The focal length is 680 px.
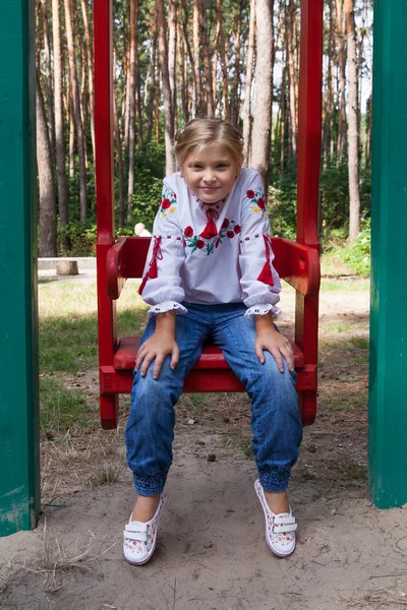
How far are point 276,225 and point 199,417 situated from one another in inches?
580

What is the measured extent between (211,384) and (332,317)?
4.74 meters

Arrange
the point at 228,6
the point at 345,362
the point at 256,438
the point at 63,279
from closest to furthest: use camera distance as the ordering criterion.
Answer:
1. the point at 256,438
2. the point at 345,362
3. the point at 63,279
4. the point at 228,6

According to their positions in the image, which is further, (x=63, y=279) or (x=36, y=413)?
(x=63, y=279)

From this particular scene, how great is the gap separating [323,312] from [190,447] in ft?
13.5

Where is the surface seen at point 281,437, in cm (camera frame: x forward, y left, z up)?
(203, -23, -40)

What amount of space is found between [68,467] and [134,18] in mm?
16966

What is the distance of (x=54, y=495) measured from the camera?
2.57 m

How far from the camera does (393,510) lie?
7.56ft

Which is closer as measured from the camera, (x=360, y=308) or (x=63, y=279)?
(x=360, y=308)

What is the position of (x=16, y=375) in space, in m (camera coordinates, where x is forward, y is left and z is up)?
(2.17, 0.59, -0.23)

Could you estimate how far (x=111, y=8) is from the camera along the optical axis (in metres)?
2.25

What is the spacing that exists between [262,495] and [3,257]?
1.13 metres

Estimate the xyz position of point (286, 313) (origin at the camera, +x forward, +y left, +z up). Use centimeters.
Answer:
(711, -87, -9)

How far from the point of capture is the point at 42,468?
2881 millimetres

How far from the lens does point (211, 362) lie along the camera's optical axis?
2.12 m

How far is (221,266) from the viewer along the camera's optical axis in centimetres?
230

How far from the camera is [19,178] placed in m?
2.12

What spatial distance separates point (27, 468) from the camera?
86.3 inches

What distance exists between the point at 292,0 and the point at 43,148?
11350mm

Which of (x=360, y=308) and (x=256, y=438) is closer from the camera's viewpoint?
(x=256, y=438)

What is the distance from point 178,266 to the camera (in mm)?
2232

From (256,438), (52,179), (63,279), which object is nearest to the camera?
(256,438)
